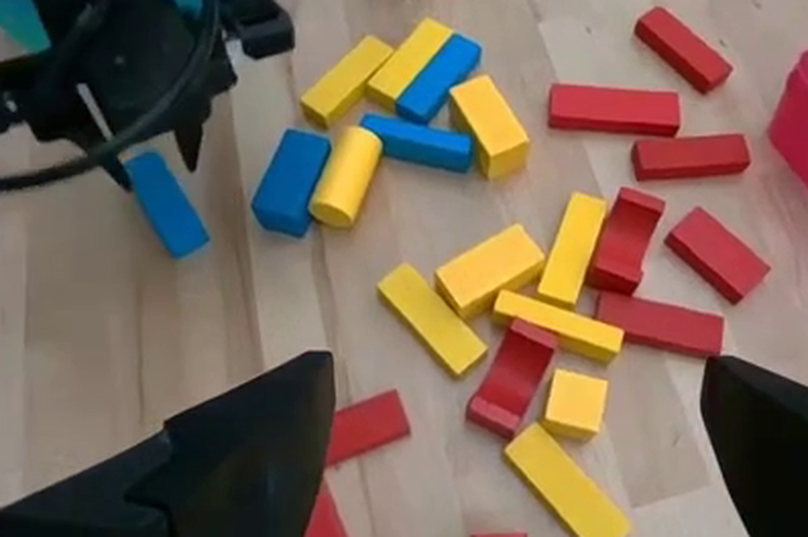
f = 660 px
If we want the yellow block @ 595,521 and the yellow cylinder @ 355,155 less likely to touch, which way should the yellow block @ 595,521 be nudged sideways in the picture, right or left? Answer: right
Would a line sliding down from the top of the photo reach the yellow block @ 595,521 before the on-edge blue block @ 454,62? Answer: no
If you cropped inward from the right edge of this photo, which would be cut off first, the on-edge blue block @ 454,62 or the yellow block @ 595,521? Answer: the yellow block
